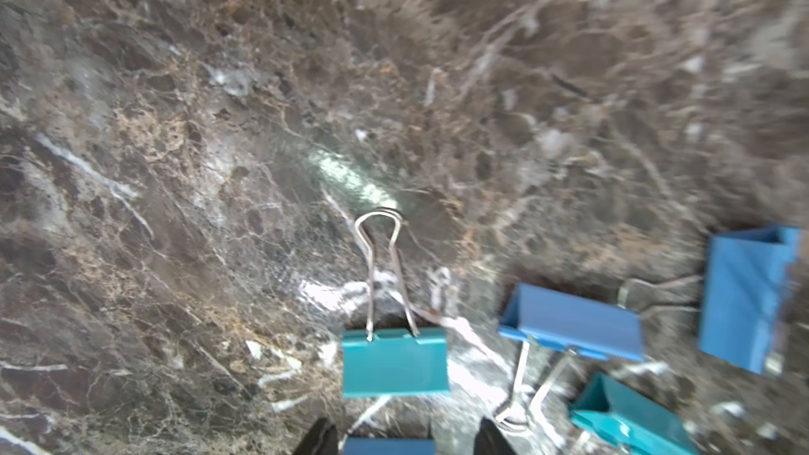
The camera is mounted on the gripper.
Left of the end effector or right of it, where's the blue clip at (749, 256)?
right
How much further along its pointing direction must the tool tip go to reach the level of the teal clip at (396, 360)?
around 1.8in
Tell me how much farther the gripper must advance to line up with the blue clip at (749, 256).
around 1.7in
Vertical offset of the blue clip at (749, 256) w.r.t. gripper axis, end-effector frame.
up 1.4in
